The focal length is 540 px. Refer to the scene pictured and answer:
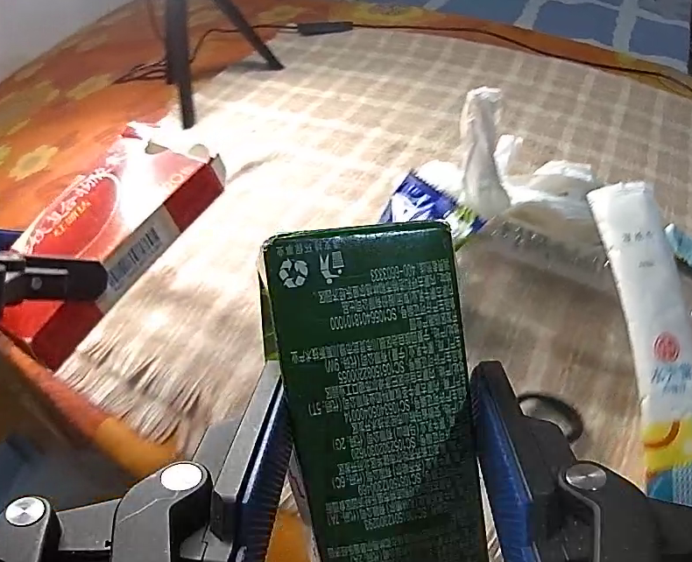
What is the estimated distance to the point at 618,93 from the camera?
0.474 meters

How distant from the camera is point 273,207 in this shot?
0.408 m

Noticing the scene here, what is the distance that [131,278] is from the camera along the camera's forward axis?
24.5 cm

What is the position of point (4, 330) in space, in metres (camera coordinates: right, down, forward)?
(-0.160, 0.026, 0.216)

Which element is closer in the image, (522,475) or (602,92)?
(522,475)

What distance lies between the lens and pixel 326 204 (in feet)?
1.326

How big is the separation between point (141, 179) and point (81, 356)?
14.7cm

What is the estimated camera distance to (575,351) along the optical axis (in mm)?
296

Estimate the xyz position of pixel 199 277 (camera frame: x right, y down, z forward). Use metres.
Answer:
(-0.102, -0.001, 0.368)

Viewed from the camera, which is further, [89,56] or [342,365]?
[89,56]

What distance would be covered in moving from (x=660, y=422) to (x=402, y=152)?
0.980ft

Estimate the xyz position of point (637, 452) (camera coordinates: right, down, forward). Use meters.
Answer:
(0.153, 0.095, 0.248)

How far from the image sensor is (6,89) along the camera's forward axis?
72.2 cm

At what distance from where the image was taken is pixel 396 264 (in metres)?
0.110

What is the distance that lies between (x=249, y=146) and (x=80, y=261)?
27.9cm

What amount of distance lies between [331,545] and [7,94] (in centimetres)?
87.9

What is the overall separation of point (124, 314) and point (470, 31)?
49.4 cm

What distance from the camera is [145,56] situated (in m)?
0.685

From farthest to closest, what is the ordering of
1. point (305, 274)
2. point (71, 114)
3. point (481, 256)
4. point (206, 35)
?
point (206, 35)
point (71, 114)
point (481, 256)
point (305, 274)

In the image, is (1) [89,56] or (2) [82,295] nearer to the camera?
(2) [82,295]

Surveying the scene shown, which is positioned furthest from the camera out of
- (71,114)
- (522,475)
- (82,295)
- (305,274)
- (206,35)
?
(206,35)

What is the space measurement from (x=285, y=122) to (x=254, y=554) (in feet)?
1.492

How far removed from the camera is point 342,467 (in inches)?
4.18
